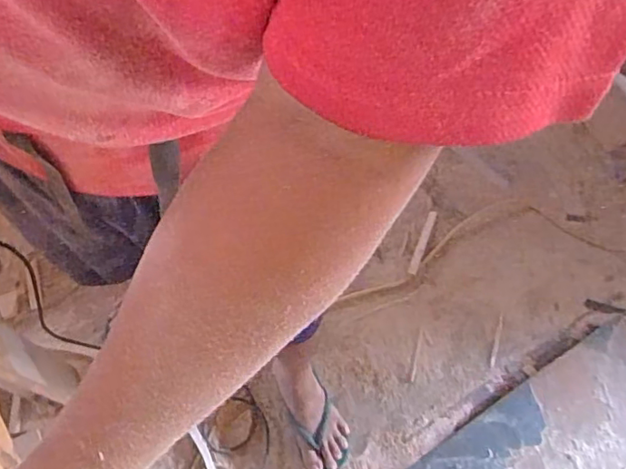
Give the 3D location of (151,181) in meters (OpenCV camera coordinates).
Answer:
(-0.139, -0.043, 0.465)

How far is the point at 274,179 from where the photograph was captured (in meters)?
0.216

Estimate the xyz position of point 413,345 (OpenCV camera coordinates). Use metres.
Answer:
(0.209, 0.240, 1.201)

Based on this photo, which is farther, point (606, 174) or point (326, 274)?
point (606, 174)

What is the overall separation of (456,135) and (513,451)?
1.063m

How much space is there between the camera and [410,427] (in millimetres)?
1108

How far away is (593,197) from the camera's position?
1.415 metres

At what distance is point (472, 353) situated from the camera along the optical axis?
1194 mm

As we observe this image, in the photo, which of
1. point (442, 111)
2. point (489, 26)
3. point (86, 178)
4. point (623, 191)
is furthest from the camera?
point (623, 191)

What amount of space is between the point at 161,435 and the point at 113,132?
18.7cm

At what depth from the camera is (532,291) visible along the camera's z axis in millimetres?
1276

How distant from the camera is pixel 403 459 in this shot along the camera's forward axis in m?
1.073

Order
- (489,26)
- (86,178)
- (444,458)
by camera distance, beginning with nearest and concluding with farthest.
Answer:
(489,26)
(86,178)
(444,458)

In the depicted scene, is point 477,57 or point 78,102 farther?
point 78,102

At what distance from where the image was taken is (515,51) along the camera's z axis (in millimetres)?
181

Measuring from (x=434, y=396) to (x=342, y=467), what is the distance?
0.238 metres

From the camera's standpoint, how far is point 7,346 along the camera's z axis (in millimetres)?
728

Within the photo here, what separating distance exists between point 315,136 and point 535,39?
0.075 meters

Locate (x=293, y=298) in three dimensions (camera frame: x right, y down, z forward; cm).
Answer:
(-0.8, 2.6, 21.9)

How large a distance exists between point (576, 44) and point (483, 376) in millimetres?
1072

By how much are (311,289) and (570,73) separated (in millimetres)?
115

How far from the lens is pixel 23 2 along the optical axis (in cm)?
21.7

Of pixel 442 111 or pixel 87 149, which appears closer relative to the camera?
pixel 442 111
